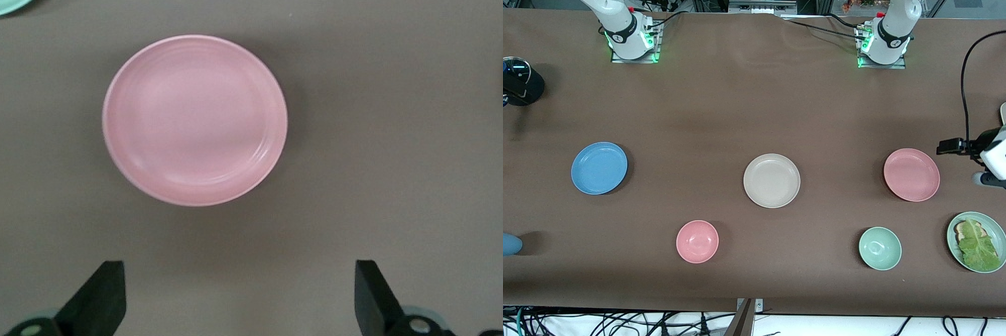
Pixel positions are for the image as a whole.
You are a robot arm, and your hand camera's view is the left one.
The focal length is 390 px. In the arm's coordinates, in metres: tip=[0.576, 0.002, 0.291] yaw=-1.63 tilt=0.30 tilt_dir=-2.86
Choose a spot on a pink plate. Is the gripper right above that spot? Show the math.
Pink plate: at (195, 120)
Going straight down, the gripper lands at: (228, 84)
Error right in the image ≈ -0.039 m
Error up in the image ≈ -0.040 m
Image right, in the arm's axes = (cos(yaw), sin(yaw)) = (cos(-1.63), sin(-1.63)) = (-0.059, -0.998)
Image up, in the arm's axes = (-sin(yaw), cos(yaw)) = (0.998, -0.059)
Move = error right · image right + error up · image up = -0.039 · (-0.059, -0.998) + (-0.040) · (0.998, -0.059) = (-0.038, 0.041) m
Goal = tip + move = (0.576, 0.002) + (-0.038, 0.041) = (0.538, 0.043) m
Length of the move = √((-0.038)² + 0.041²) = 0.056 m
Lined up (within 0.02 m)? 0.056 ≥ 0.02, so no
